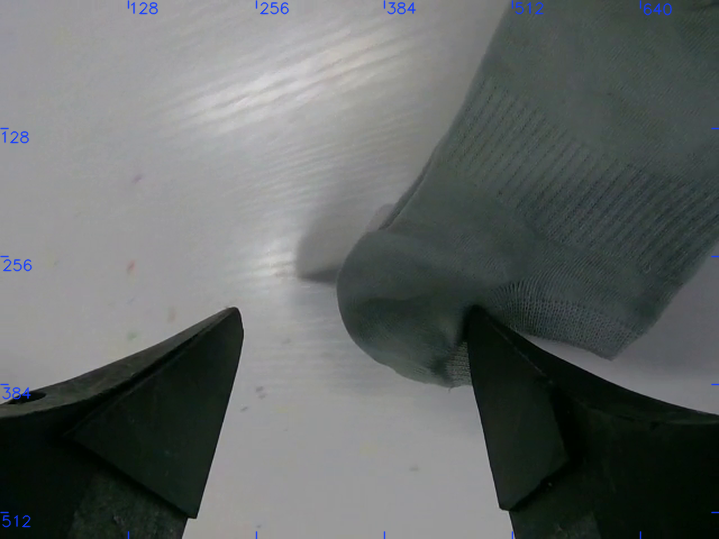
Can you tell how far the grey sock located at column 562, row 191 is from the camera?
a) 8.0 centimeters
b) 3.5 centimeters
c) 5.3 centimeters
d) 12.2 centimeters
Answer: d
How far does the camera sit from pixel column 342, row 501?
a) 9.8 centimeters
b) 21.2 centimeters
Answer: b
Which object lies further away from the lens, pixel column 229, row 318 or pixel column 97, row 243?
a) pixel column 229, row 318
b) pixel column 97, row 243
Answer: b
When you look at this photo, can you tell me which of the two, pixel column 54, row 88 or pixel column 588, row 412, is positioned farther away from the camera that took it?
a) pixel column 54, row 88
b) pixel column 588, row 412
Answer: a
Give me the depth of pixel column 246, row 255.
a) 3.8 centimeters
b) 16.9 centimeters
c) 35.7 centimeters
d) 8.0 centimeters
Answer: b
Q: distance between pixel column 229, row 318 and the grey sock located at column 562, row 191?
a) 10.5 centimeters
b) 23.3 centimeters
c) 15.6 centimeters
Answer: a
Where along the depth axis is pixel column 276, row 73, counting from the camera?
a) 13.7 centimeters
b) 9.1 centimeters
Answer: a
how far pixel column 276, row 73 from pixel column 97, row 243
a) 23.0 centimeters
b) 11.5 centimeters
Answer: b
